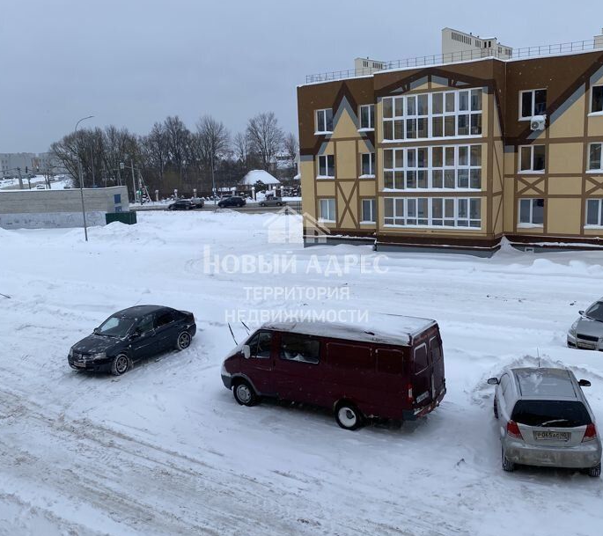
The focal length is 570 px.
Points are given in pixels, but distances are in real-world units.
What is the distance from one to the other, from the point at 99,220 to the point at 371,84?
27.7 meters

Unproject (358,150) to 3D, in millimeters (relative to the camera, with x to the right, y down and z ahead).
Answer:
(3162, -6523, 31275)

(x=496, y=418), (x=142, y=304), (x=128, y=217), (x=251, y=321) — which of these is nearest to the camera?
(x=496, y=418)

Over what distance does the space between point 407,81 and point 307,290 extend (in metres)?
12.8

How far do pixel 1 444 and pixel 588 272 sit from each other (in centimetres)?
2163

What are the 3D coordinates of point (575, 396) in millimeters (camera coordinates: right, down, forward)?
(3928, 1844, 8162)

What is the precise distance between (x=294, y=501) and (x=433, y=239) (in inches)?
888

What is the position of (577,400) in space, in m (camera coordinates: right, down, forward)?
(3.90, 1.86, 8.02)

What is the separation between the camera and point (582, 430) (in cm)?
778

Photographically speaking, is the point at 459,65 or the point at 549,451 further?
the point at 459,65

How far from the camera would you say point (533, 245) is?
92.6 ft

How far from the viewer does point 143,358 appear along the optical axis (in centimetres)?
1405

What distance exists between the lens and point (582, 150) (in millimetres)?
26272

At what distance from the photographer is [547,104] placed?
26.6 meters

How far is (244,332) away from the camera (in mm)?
15895

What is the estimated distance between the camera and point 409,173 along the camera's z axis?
2904 cm

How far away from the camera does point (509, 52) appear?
34.2 meters

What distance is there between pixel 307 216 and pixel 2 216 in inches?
1163

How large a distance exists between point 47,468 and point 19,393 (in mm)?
3944

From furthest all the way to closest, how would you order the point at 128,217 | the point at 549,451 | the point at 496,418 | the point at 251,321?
the point at 128,217, the point at 251,321, the point at 496,418, the point at 549,451

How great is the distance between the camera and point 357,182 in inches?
1249

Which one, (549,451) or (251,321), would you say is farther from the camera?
(251,321)

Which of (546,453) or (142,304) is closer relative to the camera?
(546,453)
